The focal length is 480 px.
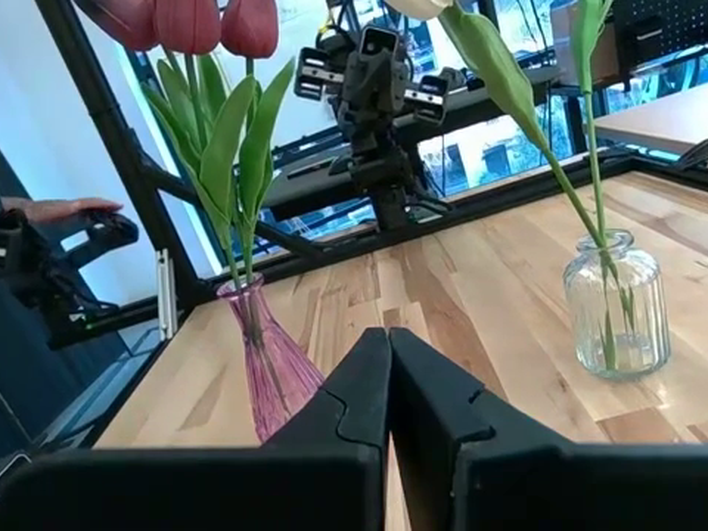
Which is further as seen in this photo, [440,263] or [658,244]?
[440,263]

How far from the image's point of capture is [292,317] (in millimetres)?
636

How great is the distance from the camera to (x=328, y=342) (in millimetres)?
537

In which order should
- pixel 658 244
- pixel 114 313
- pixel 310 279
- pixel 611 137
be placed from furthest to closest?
pixel 611 137 → pixel 114 313 → pixel 310 279 → pixel 658 244

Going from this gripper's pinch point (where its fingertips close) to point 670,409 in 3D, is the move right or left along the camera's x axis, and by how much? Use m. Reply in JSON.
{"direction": "right", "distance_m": 0.191}

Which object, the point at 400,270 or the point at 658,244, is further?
the point at 400,270

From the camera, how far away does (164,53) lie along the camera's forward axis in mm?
256

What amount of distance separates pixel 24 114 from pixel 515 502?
3.426 metres

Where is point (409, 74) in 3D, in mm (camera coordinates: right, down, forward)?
(66, -231, 580)

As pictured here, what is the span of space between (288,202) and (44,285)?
575 mm

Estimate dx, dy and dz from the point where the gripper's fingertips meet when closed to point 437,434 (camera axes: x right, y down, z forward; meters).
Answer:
(0.003, 0.005, -0.042)

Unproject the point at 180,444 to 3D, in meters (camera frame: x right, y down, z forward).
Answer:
(-0.162, 0.167, 0.442)

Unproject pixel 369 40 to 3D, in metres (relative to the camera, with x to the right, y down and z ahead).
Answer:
(0.018, -0.274, 0.583)

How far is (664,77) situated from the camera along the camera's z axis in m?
2.415

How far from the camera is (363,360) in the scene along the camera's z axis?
8.7 centimetres

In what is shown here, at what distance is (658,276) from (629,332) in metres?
0.042

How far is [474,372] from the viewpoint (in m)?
0.404

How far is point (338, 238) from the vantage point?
0.838m

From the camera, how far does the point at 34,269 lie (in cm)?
78.1

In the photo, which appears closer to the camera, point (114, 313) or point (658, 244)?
point (658, 244)

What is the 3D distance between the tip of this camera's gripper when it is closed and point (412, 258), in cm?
59.2

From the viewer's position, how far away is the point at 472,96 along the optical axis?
1146mm

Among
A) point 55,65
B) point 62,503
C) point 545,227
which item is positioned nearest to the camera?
point 62,503

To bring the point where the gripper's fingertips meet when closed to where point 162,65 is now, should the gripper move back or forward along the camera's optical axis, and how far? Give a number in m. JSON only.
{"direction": "forward", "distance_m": 0.147}

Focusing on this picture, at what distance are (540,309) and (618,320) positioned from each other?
13.2 cm

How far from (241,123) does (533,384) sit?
0.925 ft

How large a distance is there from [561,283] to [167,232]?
0.591 metres
